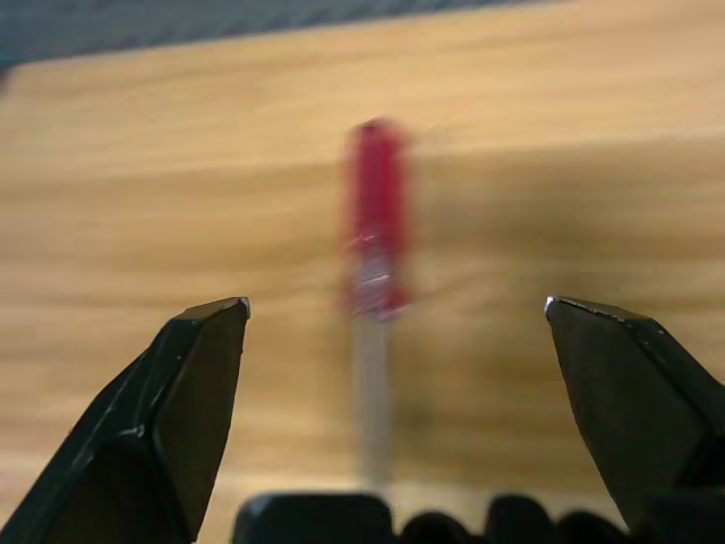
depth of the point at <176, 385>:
7 centimetres
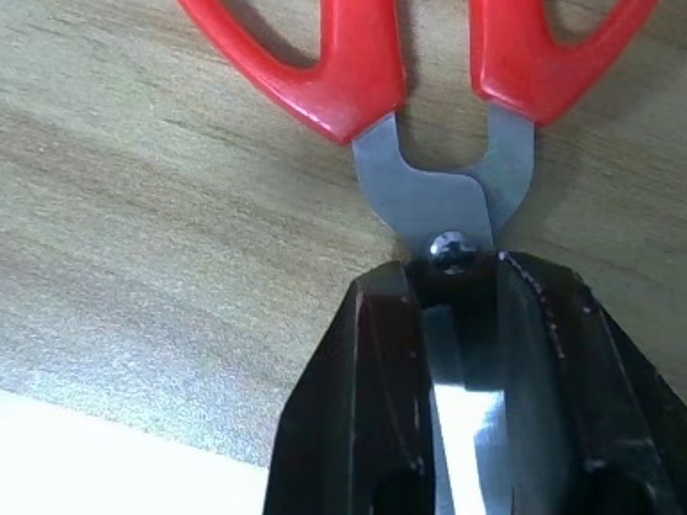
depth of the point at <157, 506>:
12 centimetres
